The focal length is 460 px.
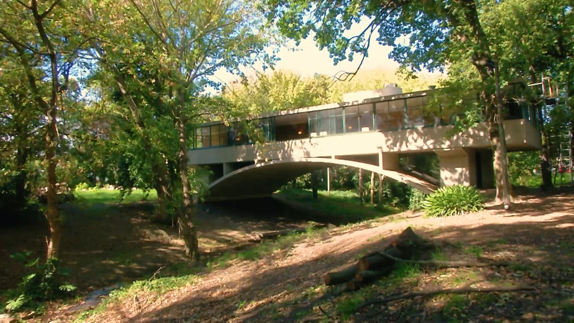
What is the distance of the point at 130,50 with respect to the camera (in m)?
12.8

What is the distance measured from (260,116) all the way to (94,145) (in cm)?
1551

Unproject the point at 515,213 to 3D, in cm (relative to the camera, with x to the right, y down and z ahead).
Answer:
(655, 148, 1316)

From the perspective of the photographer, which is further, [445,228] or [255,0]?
[255,0]

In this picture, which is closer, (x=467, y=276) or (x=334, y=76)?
(x=467, y=276)

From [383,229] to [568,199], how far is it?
8122 millimetres

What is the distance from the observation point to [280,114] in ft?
88.4

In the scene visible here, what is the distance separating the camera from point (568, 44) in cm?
1797

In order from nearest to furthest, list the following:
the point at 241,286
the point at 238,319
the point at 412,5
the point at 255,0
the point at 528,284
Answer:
1. the point at 528,284
2. the point at 238,319
3. the point at 241,286
4. the point at 412,5
5. the point at 255,0

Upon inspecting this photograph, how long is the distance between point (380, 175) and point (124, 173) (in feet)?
60.6

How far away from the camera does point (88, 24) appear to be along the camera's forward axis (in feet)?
39.5

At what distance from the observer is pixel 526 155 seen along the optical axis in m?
29.7

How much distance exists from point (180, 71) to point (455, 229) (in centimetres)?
1085

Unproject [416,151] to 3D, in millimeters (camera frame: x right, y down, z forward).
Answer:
(6071, -480, 21562)

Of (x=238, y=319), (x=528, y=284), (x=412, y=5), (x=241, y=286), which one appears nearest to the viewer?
(x=528, y=284)

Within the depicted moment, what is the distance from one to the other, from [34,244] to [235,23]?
1163cm

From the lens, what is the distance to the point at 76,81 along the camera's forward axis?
12750 mm

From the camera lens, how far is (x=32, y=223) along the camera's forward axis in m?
19.4

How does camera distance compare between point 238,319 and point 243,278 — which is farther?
point 243,278

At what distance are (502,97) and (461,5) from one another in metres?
4.66

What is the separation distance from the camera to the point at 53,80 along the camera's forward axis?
11.2 metres

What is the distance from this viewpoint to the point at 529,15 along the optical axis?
52.2ft

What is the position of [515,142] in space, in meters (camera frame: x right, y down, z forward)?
(9.64, -0.81, 19.39)
